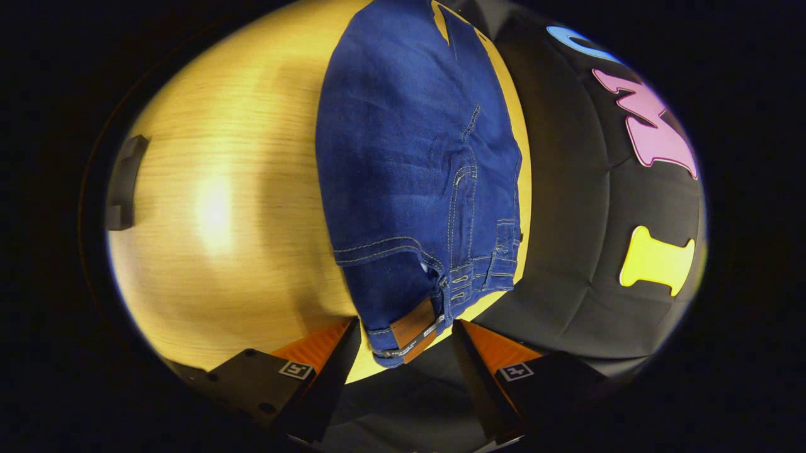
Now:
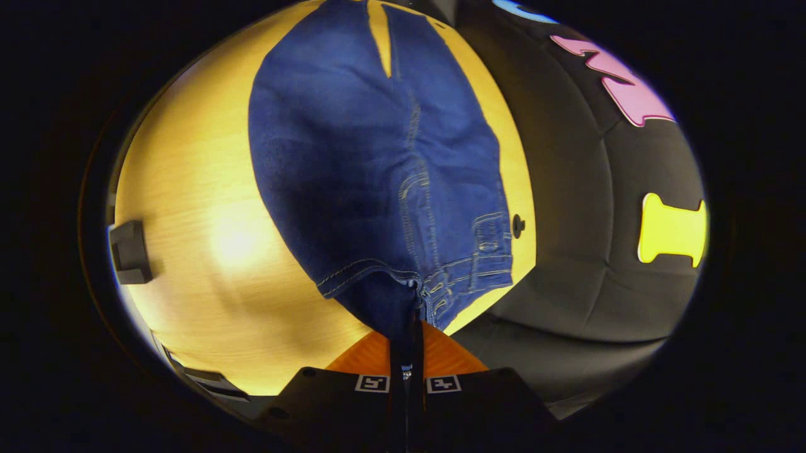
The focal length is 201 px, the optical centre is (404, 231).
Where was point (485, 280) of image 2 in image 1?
[495, 280]
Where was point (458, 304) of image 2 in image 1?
[470, 299]
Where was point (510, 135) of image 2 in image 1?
[524, 153]
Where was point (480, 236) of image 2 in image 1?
[497, 238]
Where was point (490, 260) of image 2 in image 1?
[502, 262]
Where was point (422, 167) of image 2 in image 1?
[474, 161]
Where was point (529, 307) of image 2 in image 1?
[508, 314]
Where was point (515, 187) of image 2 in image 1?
[521, 200]
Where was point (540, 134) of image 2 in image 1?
[549, 157]
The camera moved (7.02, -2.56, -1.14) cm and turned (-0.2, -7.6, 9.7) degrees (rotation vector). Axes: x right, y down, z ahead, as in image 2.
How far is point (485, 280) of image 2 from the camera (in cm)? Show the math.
Match in image 1: (495, 280)
Lens distortion: too large to triangulate
Depth ≈ 27.3 cm
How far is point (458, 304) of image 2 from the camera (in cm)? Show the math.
Match in image 1: (470, 299)
Lens distortion: too large to triangulate
Depth ≈ 25.0 cm
